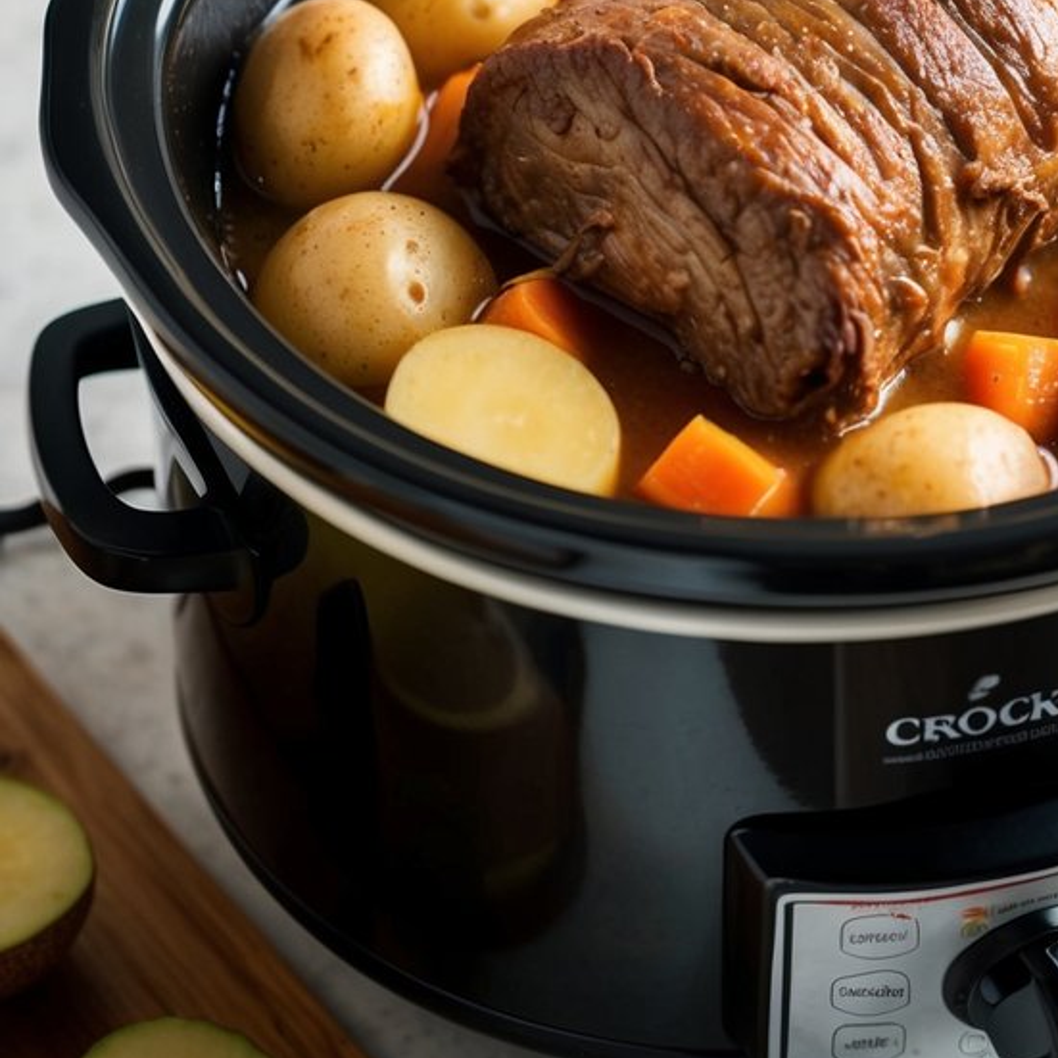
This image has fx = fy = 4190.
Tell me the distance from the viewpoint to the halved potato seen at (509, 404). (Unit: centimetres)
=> Roughly 89.4cm.
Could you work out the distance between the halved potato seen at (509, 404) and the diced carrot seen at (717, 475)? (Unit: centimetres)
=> It comes to 4.7cm.
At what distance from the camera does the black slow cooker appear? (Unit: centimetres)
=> That's 83.1cm.
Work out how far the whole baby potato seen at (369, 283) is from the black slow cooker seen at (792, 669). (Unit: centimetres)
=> Approximately 15.1cm.
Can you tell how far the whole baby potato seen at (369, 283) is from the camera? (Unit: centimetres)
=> It's about 92.7cm away.
